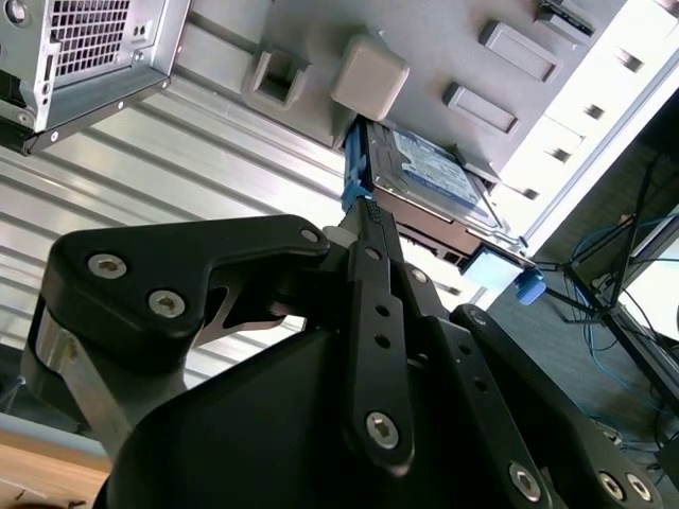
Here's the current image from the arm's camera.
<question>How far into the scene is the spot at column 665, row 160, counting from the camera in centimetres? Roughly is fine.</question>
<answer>117 cm.</answer>
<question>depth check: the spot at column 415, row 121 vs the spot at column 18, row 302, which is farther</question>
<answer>The spot at column 18, row 302.</answer>
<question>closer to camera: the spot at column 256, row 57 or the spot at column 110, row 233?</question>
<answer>The spot at column 110, row 233.</answer>
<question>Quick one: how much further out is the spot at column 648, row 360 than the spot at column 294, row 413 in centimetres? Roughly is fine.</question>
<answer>86 cm.</answer>
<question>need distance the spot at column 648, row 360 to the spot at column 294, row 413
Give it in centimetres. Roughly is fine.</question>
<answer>112 cm.</answer>
